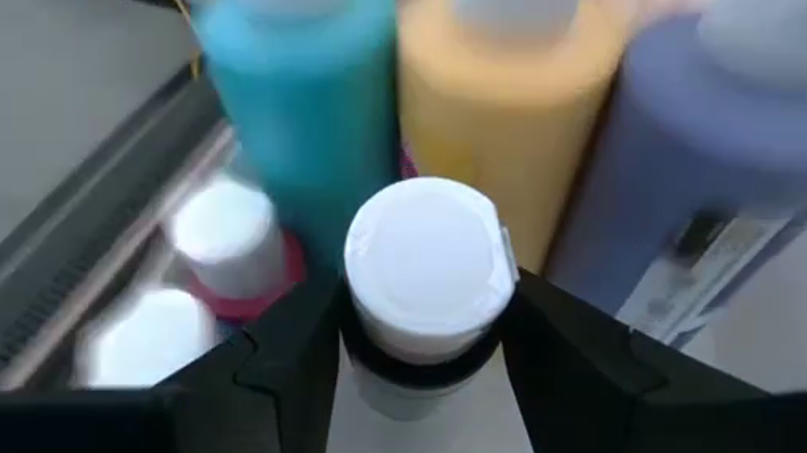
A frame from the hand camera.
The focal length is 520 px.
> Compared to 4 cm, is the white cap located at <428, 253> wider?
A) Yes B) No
B) No
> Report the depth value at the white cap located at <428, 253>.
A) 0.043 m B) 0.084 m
B) 0.084 m
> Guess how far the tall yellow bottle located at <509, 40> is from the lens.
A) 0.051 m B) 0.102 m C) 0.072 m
B) 0.102 m
